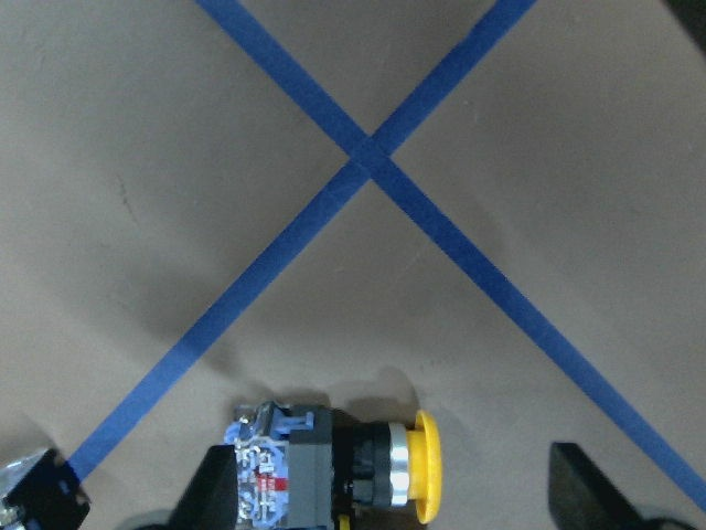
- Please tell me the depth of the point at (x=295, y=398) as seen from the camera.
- 200 mm.
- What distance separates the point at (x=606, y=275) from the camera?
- 202 mm.
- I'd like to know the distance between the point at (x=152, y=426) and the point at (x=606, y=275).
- 186 mm.
